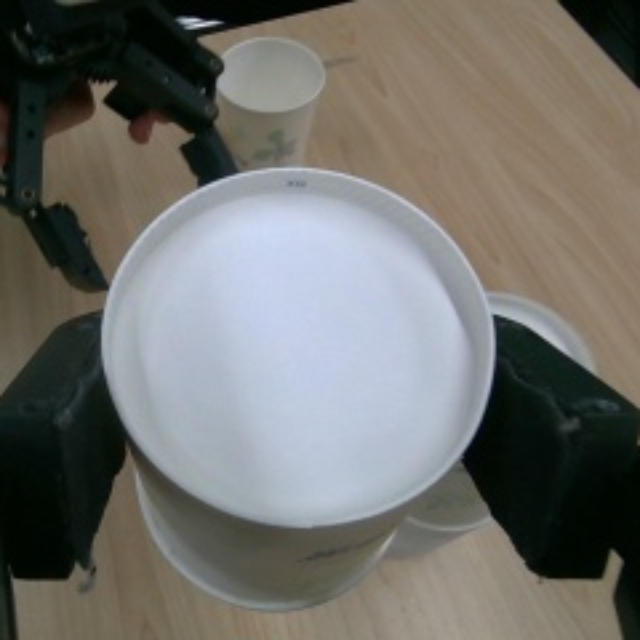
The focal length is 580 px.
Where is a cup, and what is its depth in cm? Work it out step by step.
Pixel: (294, 361)
Endpoints: (125, 430), (493, 331)
Size in the image = sqrt((493 - 125)^2 + (430 - 331)^2) = 381 px
Physical size ≈ 5.2 cm
Depth = focal length * physical size / size in the image = 580 * 5.2 / 381 = 7.9 cm
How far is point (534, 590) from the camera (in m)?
0.302
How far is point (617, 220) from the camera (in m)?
0.410
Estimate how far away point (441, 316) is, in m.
0.086
